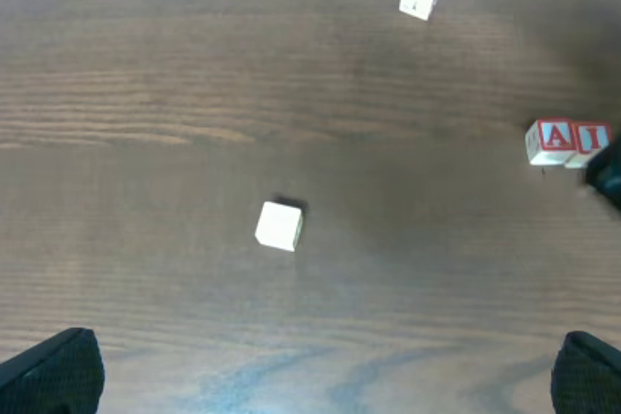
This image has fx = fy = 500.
Query: Someone behind the camera is looking at the pale block at (280, 220). Which way should they turn their head to see the numbered block at (594, 137), right or left?
Result: right
Query: A horizontal scan of the image sees the numbered block at (594, 137) before the pale block at (280, 220). At which edge, right or left, does the scan finish?
Result: left
Query: If the photo were read like a map with north at the top, which of the pale block at (280, 220) or the numbered block at (594, 137) would be further south?
Result: the pale block
Query: If the image is read out row by row starting from the top, is the numbered block at (594, 137) reached after the pale block at (280, 220)?
Result: no
